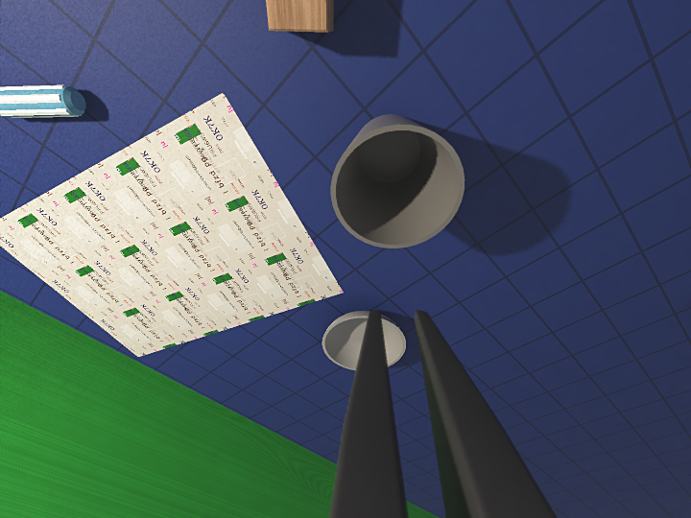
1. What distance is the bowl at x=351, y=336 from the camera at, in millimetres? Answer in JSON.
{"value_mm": 383}
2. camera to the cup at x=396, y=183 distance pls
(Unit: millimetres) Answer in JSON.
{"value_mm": 268}
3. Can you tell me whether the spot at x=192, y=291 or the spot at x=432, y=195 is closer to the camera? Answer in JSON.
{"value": "spot at x=432, y=195"}
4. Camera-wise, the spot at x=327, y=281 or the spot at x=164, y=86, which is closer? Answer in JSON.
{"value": "spot at x=164, y=86"}
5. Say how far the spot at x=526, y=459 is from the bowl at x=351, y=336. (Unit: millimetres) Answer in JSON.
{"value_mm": 410}
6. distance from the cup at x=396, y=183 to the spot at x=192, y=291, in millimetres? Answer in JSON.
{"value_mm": 247}
